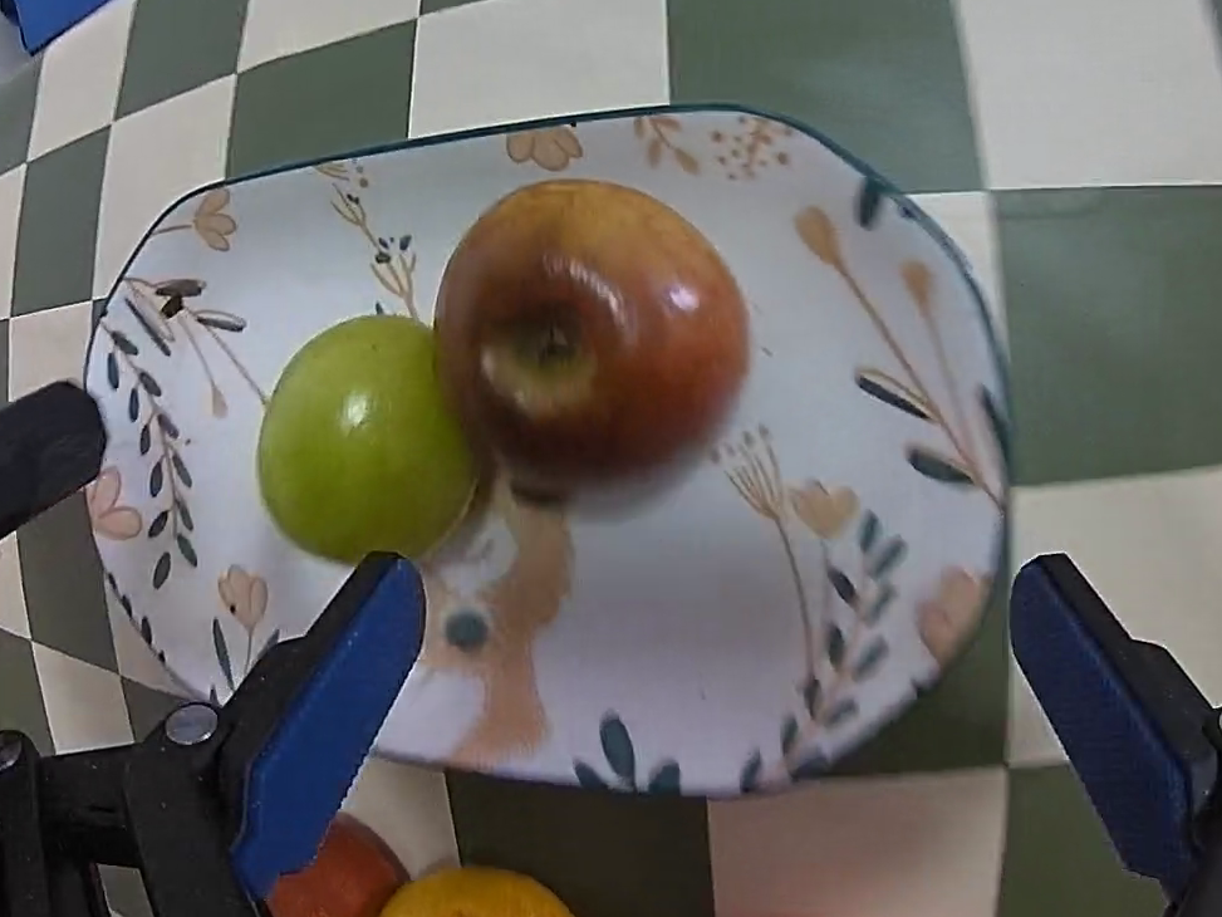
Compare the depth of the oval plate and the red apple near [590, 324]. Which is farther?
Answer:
the oval plate
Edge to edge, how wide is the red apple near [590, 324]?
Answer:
5.9 cm
